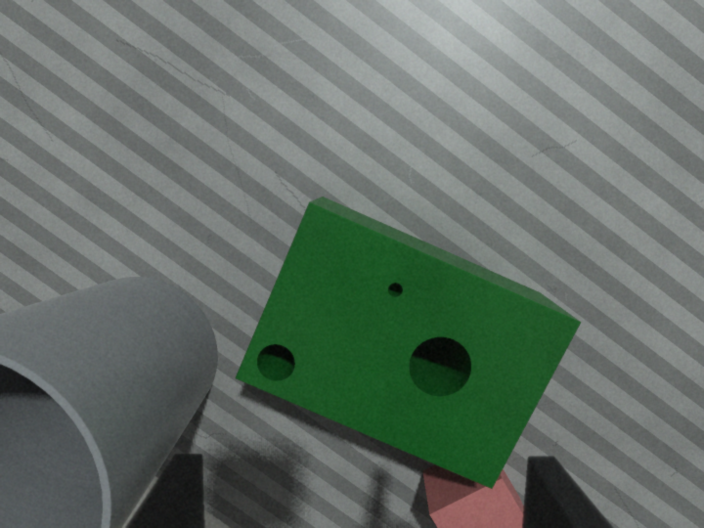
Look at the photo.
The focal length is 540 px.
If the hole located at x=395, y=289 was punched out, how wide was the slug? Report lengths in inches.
0.2 in
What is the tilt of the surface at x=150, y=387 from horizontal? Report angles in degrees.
88 deg
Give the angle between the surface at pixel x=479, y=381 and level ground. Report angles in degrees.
0 deg
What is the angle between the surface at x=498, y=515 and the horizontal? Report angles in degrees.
0 deg
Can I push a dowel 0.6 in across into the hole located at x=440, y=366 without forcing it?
Yes
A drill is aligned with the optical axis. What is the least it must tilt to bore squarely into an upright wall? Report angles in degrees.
80 deg
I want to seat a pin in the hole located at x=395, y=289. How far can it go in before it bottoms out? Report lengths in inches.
0.4 in
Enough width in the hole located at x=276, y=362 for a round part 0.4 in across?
Yes
